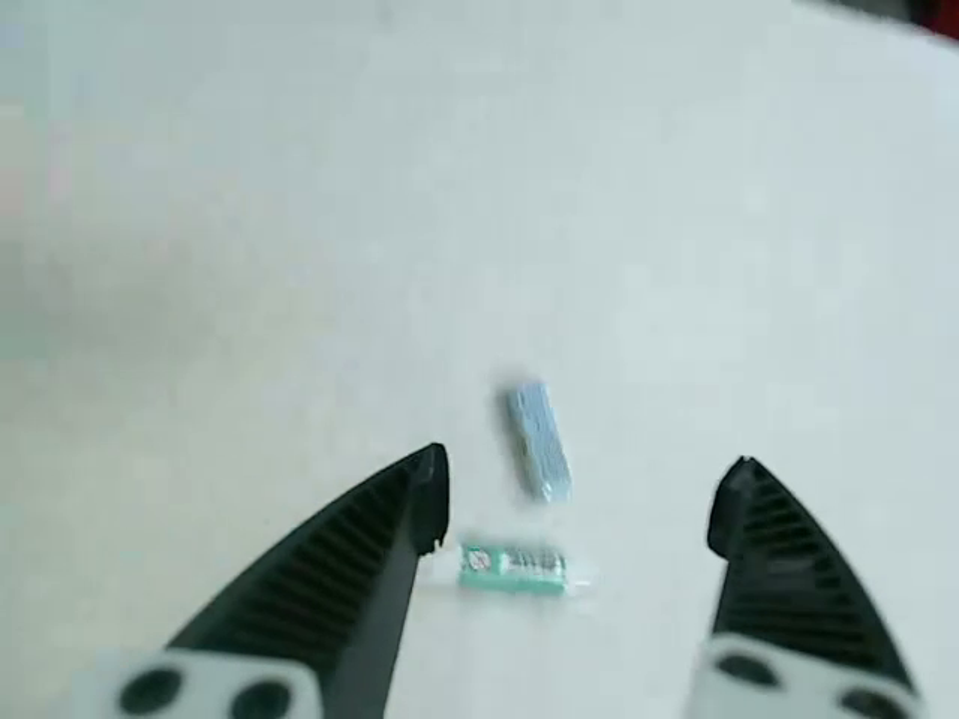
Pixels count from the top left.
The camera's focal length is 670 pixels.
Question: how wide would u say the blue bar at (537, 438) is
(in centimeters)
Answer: 2.0 centimeters

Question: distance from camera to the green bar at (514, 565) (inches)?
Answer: 12.9 inches

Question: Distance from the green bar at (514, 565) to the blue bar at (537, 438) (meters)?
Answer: 0.063 meters

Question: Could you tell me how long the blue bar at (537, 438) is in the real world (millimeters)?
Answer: 60 millimeters

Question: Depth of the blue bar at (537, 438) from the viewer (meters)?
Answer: 0.342 meters

